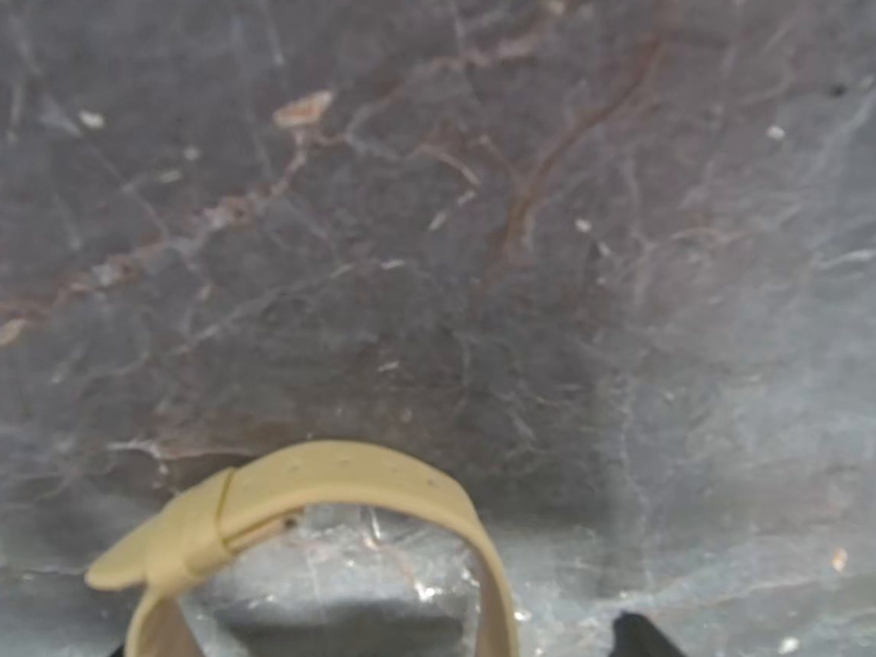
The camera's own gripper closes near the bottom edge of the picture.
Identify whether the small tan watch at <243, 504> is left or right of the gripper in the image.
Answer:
left
